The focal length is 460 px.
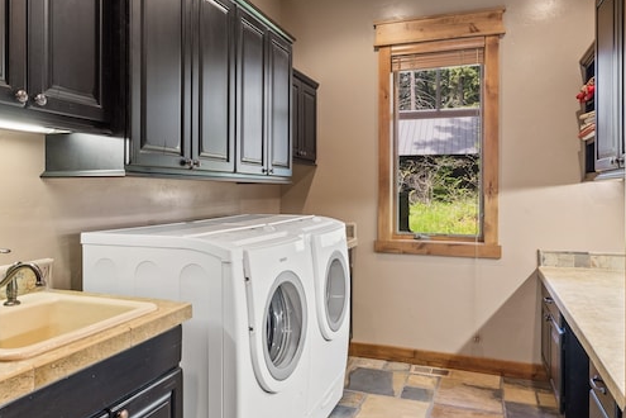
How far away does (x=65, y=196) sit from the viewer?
1.94 meters

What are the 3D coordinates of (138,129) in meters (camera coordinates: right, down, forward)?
(-0.67, -0.30, 1.80)

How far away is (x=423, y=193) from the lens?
3678 mm

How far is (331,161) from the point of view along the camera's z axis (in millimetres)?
3838

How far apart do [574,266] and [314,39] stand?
2631mm

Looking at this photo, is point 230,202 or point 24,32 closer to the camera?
point 24,32

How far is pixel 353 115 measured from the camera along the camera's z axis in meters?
3.77

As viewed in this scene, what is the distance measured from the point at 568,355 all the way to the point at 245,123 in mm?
2103

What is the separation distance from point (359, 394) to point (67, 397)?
222 centimetres

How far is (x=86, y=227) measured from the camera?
2047 mm

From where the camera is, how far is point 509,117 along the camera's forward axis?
338 centimetres

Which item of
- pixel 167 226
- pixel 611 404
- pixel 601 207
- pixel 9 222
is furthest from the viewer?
pixel 601 207

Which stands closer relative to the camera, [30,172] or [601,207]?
[30,172]

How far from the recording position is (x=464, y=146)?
3.55 m

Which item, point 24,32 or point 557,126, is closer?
point 24,32

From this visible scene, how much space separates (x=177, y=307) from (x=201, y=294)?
13 cm

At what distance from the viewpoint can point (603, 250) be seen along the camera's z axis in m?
3.19

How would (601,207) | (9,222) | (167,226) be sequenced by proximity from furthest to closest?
(601,207)
(167,226)
(9,222)

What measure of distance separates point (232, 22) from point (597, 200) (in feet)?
8.72

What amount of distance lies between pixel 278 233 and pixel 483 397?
192cm

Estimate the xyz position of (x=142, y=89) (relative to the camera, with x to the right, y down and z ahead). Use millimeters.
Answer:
(-662, -463, 1805)

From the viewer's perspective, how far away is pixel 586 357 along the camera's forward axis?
2.29 metres

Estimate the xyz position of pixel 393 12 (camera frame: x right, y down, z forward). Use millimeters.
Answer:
(631, -1533, 3639)
